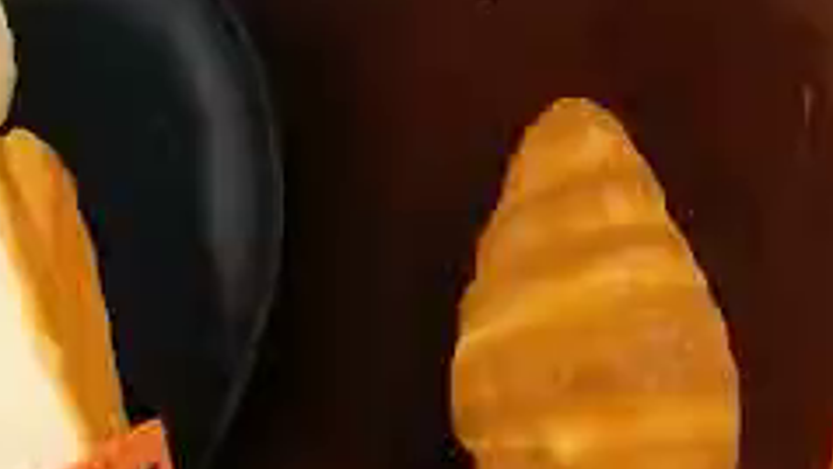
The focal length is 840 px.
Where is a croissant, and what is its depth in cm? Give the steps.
Location: (596, 386)
Opposite edges: (453, 395), (736, 395)
Apparent span = 736 - 453 = 283 px
Real span ≈ 6.5 cm
Depth = focal length × real span / apparent span = 840 × 6.5 / 283 = 19.3 cm
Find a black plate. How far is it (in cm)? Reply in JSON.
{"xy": [138, 64], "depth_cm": 25.1}
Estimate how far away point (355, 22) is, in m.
0.257
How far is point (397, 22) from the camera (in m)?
0.256
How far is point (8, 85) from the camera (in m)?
0.232
